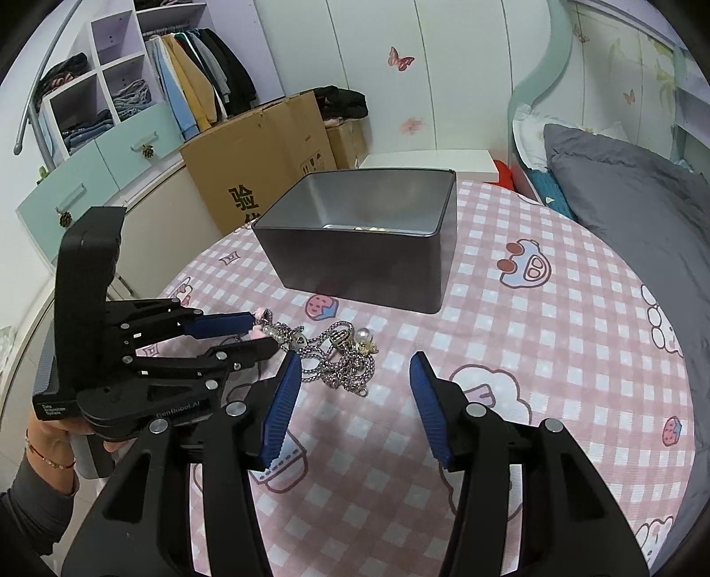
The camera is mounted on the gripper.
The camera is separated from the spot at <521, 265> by 20cm.
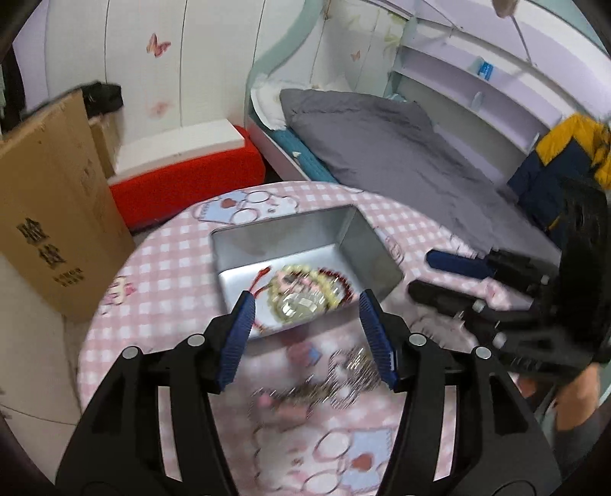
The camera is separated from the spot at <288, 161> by 96cm.
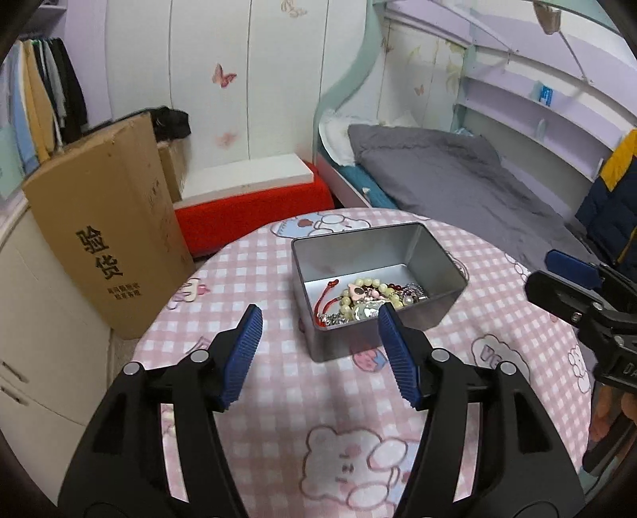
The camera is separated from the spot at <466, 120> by 151cm.
